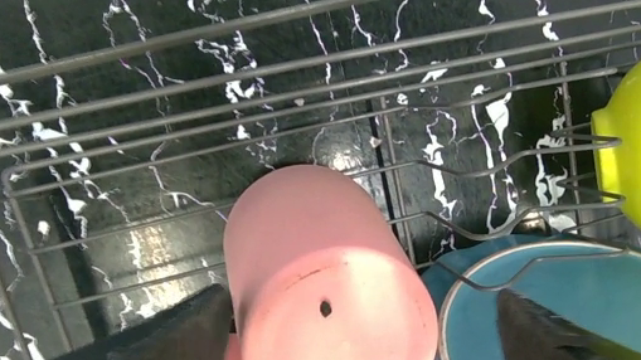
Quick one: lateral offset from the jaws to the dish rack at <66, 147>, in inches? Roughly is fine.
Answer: left by 6in
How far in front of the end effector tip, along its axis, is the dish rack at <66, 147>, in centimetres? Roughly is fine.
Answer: 12cm
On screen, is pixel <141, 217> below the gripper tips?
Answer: no
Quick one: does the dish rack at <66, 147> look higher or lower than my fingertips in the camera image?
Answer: higher
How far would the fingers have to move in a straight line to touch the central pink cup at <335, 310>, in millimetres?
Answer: 11mm
